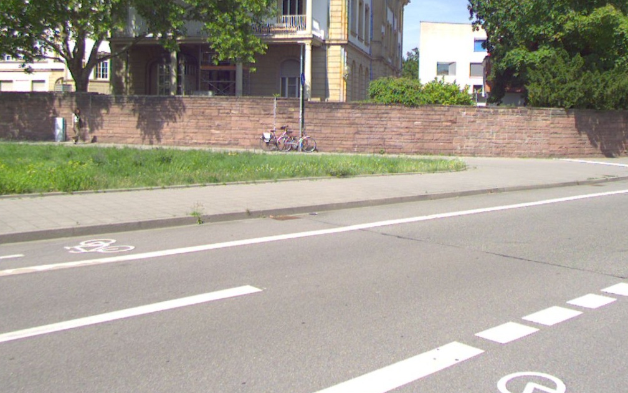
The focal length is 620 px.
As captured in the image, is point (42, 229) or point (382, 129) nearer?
point (42, 229)

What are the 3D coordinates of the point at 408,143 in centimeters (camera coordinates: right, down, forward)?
(419, -227, 2756)

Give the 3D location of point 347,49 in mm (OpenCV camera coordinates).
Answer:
(2135, -9079, 39151)

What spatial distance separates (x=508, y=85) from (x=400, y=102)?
1464 inches

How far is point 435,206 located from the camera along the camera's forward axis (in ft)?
40.2

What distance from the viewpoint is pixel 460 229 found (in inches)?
376

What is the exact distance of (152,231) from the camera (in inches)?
355

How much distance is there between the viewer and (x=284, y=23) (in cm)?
3741

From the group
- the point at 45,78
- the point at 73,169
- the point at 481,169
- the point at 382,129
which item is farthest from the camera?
the point at 45,78

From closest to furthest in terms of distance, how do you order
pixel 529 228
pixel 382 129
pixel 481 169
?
pixel 529 228 → pixel 481 169 → pixel 382 129

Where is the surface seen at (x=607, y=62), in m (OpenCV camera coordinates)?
(14.15, -6.25, 29.87)

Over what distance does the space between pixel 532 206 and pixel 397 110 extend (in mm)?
15140

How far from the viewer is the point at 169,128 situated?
28.2 metres

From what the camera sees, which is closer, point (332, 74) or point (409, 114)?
point (409, 114)

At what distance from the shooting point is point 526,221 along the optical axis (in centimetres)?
1050

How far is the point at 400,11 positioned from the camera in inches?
2743

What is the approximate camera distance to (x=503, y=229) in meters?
9.60

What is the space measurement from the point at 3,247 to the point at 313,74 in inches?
1301

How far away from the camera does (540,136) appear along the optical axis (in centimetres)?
2912

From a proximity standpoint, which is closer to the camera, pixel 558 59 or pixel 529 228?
pixel 529 228

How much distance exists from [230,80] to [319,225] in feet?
99.2

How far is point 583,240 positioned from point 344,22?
32.0 metres

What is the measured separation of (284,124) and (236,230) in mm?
18458
